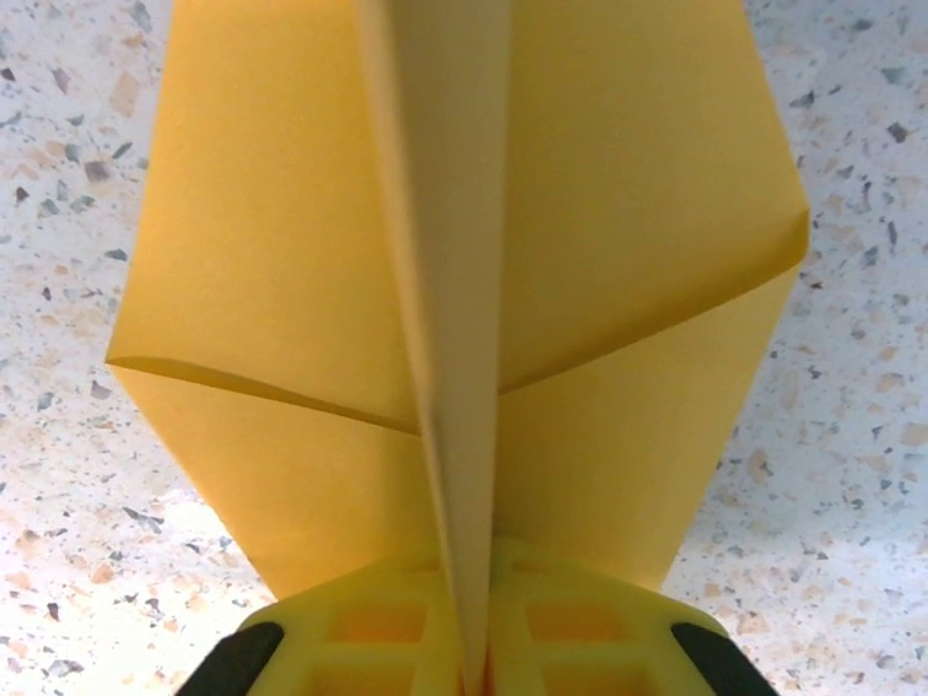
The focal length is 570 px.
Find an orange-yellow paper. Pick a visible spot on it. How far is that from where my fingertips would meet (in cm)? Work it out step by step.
Where the fingertips would meet: at (474, 564), depth ≈ 9.3 cm
Orange-yellow paper: at (556, 189), depth ≈ 7.6 cm
Ahead = object depth − fingertip depth = 7.6 − 9.3 = -1.7 cm
Right of the fingertips ≈ 1.1 cm
Down from the fingertips ≈ -5.7 cm
Distance = √(ahead² + right² + down²) = √((-1.7)² + 1.1² + (-5.7)²) = 6.0 cm
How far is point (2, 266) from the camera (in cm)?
8.3
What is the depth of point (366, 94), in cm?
7.4
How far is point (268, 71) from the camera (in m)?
0.074
